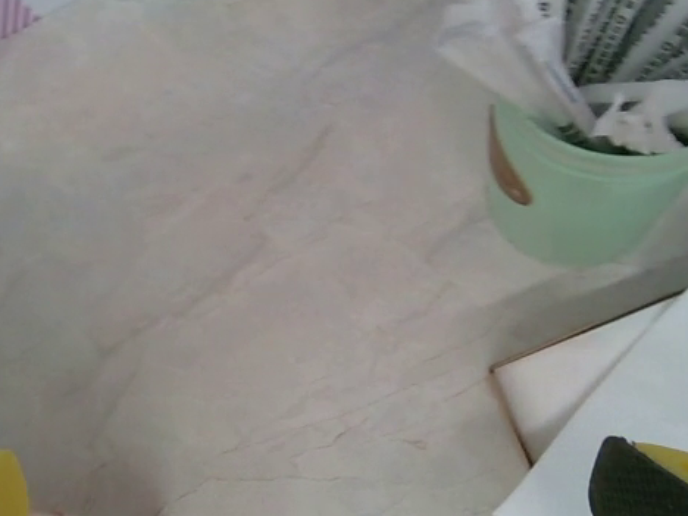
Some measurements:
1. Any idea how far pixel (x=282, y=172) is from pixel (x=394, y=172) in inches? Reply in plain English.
Roughly 3.3 inches in a straight line.
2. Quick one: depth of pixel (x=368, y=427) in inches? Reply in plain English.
Depth: 14.7 inches.
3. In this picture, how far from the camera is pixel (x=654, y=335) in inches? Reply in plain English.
Roughly 12.5 inches.
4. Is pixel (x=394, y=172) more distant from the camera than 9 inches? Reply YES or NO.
YES
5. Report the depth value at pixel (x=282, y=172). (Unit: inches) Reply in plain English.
Approximately 17.2 inches.
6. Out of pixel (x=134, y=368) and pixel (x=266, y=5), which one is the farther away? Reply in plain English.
Pixel (x=266, y=5) is deeper.
